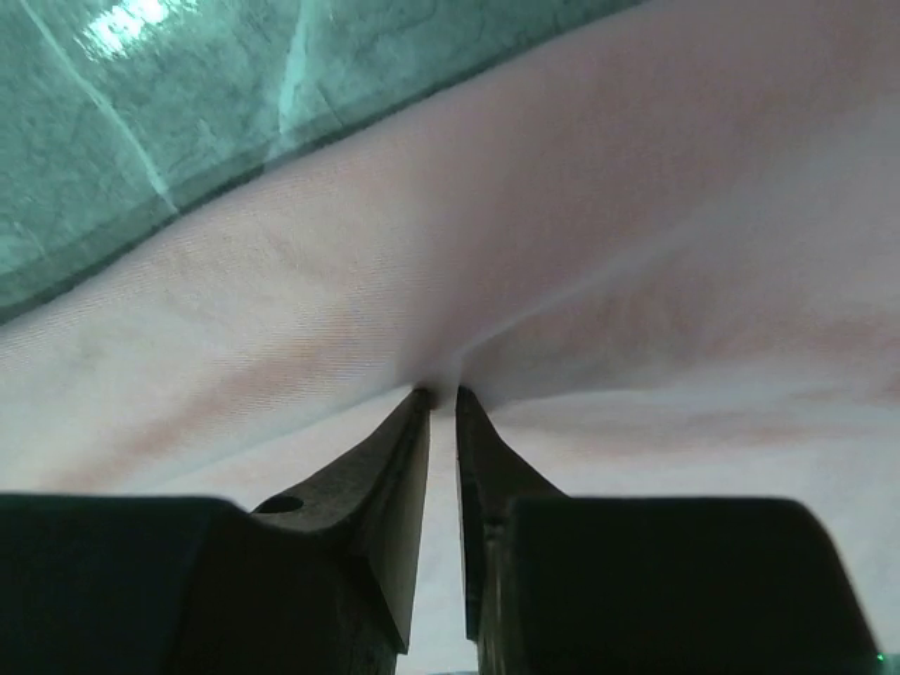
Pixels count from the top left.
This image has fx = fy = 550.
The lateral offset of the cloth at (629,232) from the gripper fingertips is 1.5 inches right.
